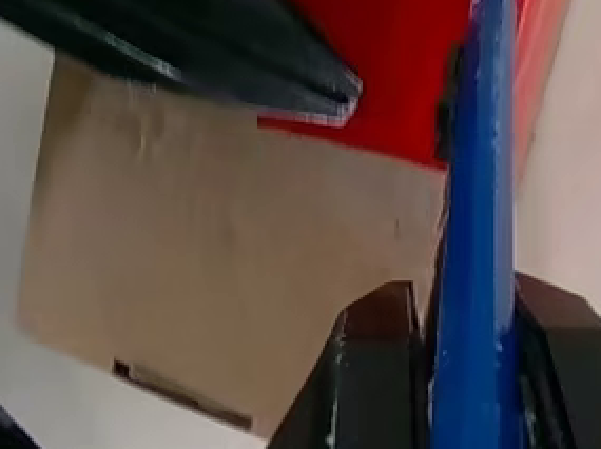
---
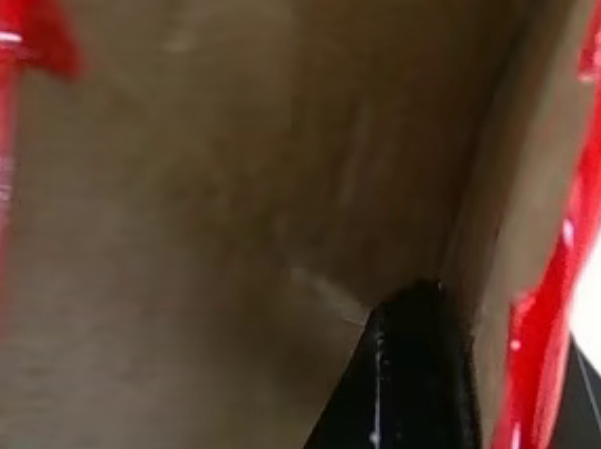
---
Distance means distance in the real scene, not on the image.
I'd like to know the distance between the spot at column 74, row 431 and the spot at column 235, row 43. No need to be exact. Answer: 4 centimeters.
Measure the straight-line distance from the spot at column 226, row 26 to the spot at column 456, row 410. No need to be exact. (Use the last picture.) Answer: 4 centimeters.
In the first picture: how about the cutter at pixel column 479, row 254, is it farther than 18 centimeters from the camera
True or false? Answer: False.
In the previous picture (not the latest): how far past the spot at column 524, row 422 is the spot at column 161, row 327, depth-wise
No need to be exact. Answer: 11 centimeters.
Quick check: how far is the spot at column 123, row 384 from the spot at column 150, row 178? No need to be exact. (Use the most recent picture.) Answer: 2 centimeters.
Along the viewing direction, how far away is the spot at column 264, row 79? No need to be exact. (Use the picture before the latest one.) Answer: 14 centimeters.
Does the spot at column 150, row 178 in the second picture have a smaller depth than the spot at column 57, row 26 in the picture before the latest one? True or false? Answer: True.
